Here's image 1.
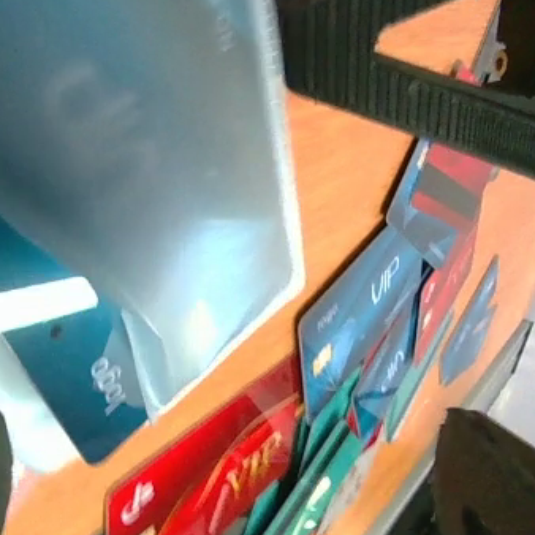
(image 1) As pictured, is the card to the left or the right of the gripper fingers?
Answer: Left.
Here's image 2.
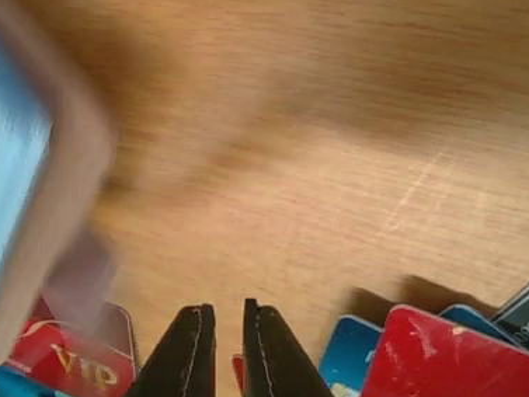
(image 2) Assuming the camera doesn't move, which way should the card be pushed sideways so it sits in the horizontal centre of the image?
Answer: Left.
